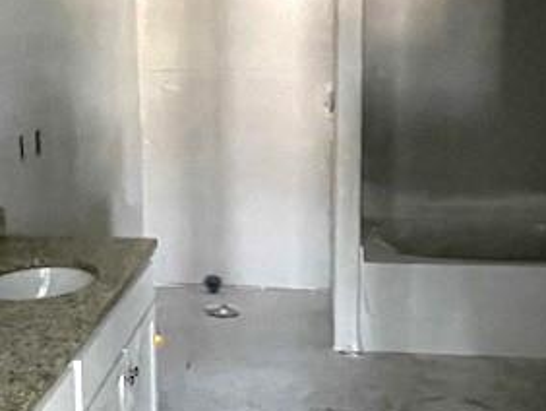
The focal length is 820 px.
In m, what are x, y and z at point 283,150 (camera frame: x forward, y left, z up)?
(4.74, -0.05, 0.32)

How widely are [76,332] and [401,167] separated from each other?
10.6ft

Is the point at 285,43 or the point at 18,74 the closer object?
the point at 18,74

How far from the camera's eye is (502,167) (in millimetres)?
4743

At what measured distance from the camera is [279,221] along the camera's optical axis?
4.82 meters

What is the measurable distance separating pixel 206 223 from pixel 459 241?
1.44 metres

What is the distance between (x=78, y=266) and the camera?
237cm

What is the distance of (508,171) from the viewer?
4.74 m

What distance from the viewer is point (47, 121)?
10.1 ft

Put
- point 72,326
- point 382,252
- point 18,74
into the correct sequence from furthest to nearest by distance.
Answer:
point 382,252 > point 18,74 > point 72,326

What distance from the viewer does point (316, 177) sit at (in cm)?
475

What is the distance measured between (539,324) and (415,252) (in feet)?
2.83

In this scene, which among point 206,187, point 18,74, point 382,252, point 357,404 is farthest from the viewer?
point 206,187

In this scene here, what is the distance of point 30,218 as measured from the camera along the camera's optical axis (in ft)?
9.64

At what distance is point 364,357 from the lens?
3.91 metres

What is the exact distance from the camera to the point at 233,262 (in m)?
4.89

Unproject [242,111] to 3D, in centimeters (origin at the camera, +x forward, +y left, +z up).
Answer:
(471, 18, 54)

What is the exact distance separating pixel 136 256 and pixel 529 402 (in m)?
1.90

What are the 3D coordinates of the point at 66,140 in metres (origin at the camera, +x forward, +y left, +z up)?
(3.33, 0.85, 0.27)

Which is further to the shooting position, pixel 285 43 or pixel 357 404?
pixel 285 43

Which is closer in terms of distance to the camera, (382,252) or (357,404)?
(357,404)

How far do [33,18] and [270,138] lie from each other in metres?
2.02

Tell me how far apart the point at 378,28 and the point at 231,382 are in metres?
2.18
